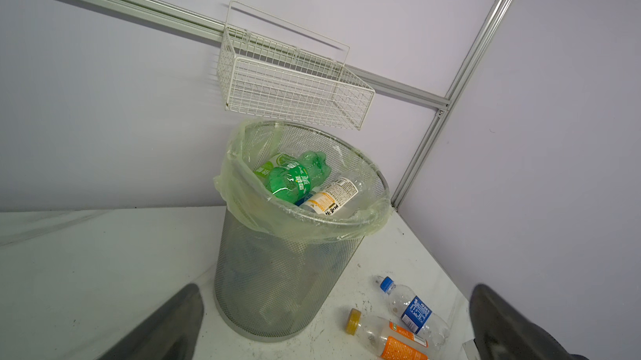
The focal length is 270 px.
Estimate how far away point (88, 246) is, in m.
0.469
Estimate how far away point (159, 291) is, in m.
0.454
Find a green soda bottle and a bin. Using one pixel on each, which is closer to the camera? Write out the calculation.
Green soda bottle: at (291, 180), depth ~ 40.5 cm
Bin: at (286, 250), depth ~ 35.1 cm
Depths: 35.1 < 40.5
Closer: bin
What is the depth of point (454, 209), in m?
0.849
